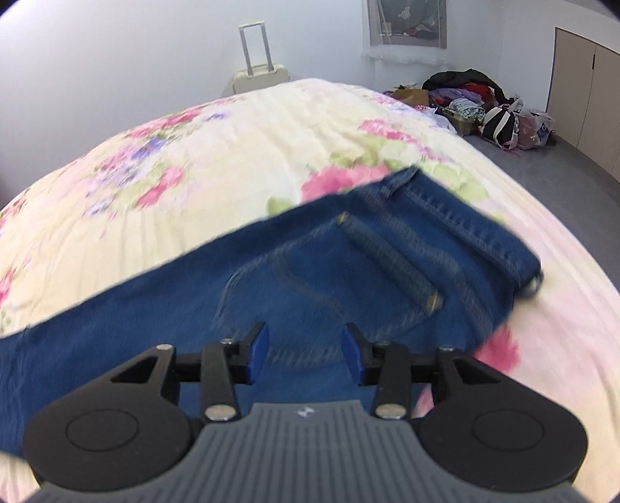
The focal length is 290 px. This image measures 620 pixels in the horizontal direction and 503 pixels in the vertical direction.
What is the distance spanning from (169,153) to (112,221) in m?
0.21

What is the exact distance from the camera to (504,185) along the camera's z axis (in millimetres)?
382

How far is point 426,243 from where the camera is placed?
240 millimetres

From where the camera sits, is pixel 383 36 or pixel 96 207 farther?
pixel 383 36

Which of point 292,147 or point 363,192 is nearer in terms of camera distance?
point 363,192

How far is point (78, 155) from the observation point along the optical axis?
4.997 ft

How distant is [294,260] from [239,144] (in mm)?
342

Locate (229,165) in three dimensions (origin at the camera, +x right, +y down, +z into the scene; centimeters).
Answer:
(-12.6, -15.7, 45.0)

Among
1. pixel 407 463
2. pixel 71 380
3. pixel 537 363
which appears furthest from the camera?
pixel 71 380

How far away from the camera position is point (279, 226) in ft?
0.96

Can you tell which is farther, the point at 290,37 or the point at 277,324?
the point at 290,37

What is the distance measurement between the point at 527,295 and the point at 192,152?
0.59 meters

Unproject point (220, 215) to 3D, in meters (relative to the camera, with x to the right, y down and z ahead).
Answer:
(-0.110, -0.058, 0.360)

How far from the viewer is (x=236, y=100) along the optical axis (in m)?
0.75

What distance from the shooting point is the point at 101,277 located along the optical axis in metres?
0.32

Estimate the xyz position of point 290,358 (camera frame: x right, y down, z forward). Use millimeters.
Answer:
(-12, 72, 205)

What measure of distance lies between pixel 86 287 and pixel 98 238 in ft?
0.36

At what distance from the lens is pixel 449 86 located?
181.8 centimetres

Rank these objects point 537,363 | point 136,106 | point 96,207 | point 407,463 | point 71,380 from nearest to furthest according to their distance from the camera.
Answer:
point 407,463, point 537,363, point 71,380, point 96,207, point 136,106

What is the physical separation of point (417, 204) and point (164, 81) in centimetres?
194.6

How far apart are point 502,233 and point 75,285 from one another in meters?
0.52

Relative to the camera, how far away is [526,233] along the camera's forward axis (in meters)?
0.25

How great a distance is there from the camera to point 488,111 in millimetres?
1572
